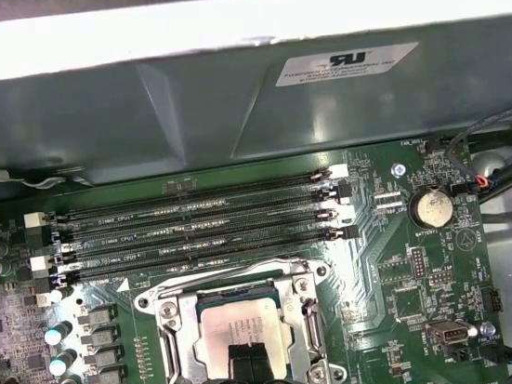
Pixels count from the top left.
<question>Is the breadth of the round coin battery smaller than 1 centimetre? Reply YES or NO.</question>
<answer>NO</answer>
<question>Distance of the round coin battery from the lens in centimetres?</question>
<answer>approximately 19.6 centimetres</answer>
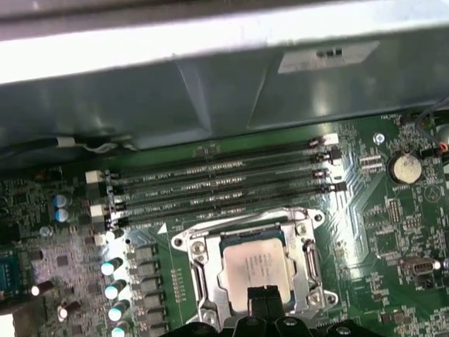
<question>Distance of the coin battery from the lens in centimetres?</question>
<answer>approximately 20.8 centimetres</answer>
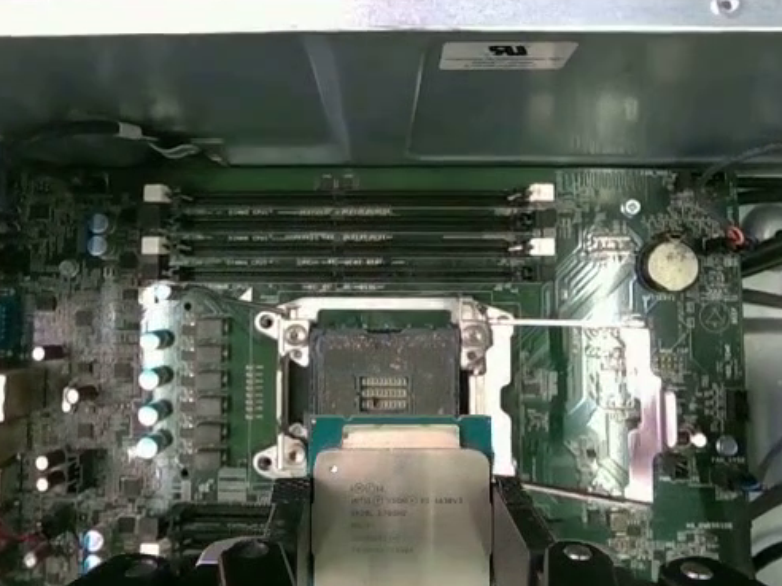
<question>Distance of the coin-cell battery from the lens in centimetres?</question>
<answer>approximately 24.5 centimetres</answer>
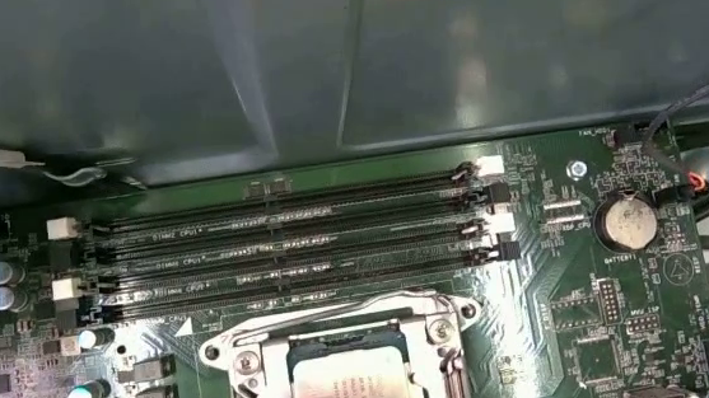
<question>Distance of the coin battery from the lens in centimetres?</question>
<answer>approximately 18.8 centimetres</answer>
